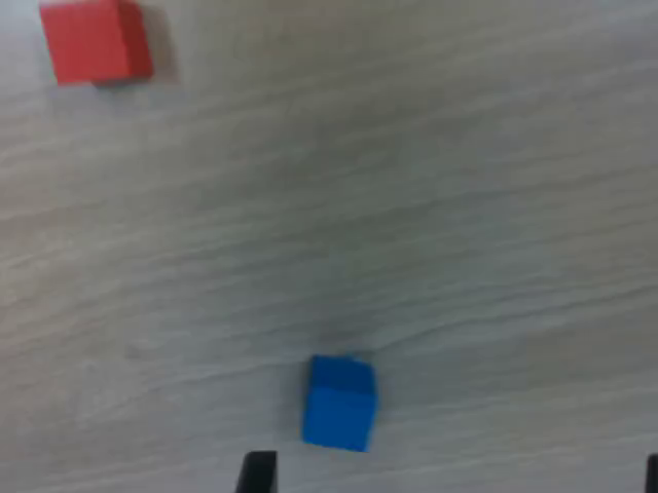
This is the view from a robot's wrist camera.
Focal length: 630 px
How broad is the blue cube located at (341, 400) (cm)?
2.6cm
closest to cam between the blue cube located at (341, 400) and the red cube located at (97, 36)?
the red cube
